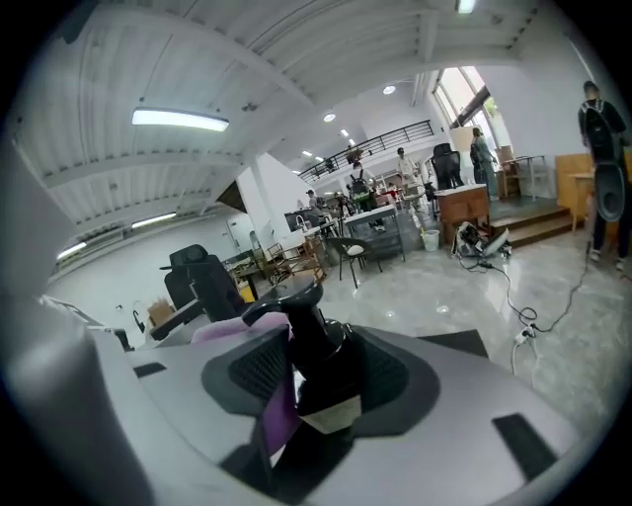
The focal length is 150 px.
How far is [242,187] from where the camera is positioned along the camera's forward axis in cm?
340.4

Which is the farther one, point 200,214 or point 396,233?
point 200,214

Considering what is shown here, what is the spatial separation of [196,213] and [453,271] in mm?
6512

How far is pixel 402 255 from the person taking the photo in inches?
83.41

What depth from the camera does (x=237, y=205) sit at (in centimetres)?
462.8

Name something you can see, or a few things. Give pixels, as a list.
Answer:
- soap dispenser (313,336)

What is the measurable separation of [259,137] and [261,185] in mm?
990

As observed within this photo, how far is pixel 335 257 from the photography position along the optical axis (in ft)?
9.487

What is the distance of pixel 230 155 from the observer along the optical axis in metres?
2.603

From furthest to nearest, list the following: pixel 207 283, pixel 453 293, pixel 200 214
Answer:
pixel 200 214
pixel 453 293
pixel 207 283

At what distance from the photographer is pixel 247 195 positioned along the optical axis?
3.484m

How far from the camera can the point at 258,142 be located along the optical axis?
2.488 meters

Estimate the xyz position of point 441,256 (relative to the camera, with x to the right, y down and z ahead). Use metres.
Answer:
(1.572, 0.032, 1.604)

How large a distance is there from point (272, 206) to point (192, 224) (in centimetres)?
354.4

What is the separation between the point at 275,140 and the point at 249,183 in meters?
1.549

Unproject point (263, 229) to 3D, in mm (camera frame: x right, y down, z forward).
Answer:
(-1457, -627, 3704)

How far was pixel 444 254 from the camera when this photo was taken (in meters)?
1.608

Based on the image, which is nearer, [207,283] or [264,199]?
[207,283]
